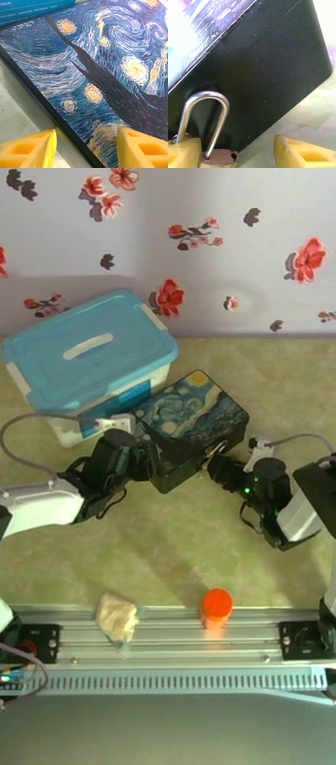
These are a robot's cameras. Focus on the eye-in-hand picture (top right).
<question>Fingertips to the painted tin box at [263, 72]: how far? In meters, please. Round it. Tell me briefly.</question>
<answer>From the fingertips, the distance to the painted tin box at [263, 72] comes to 0.05 m.</answer>
